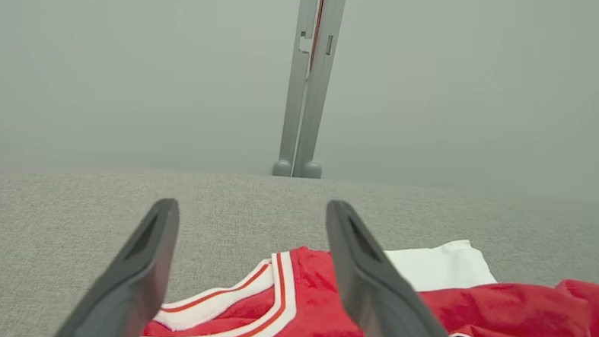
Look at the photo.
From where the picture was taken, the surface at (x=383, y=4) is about 28 in away.
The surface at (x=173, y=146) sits 30 in from the camera.
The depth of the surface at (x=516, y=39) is 31 in.
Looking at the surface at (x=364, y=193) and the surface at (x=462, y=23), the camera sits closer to the surface at (x=364, y=193).
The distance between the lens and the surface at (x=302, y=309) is 10 in.
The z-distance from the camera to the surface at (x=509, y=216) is 19 in.
